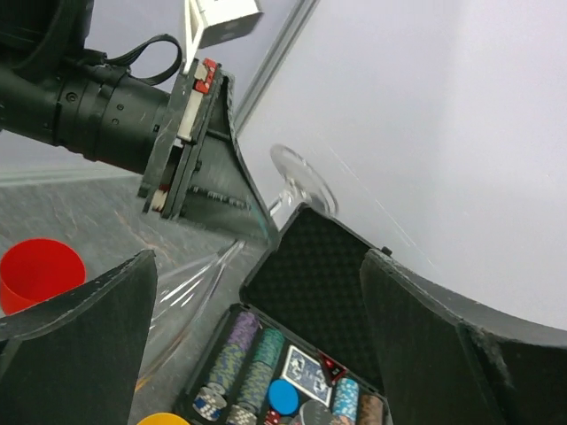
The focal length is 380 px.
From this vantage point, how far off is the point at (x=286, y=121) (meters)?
Around 0.881 m.
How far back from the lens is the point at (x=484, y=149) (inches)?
Maybe 25.0 in.
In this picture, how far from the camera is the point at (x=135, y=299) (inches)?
It's 4.7 in away.
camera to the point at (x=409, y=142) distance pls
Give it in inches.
It's roughly 27.9 in from the lens.
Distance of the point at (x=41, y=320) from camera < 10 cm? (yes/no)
yes
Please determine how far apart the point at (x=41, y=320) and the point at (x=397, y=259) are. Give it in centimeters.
They're about 73.1 cm apart.
